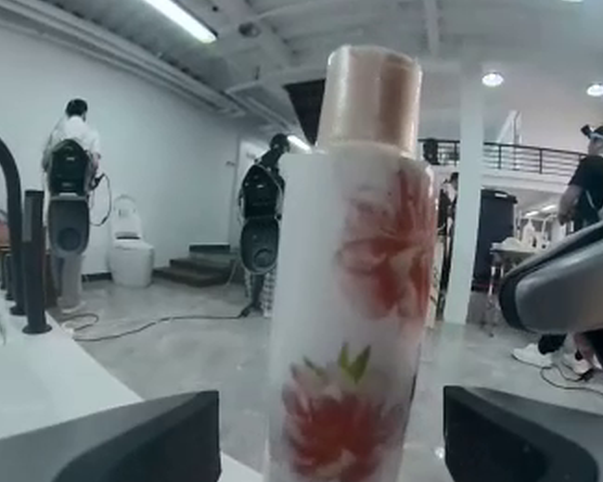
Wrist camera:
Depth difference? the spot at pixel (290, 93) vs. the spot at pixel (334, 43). ~0.89 m
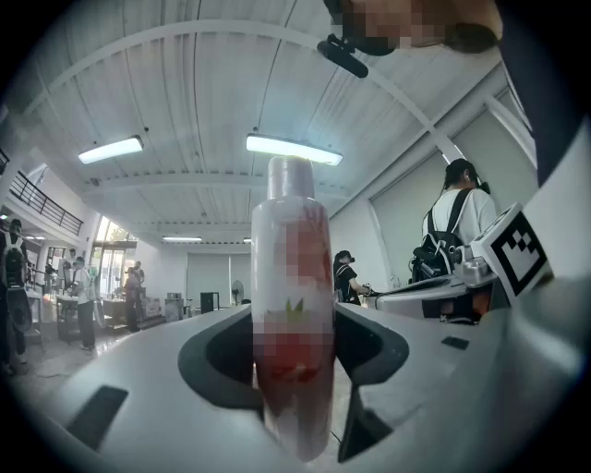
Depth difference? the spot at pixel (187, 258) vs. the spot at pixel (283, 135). ~2.88 m
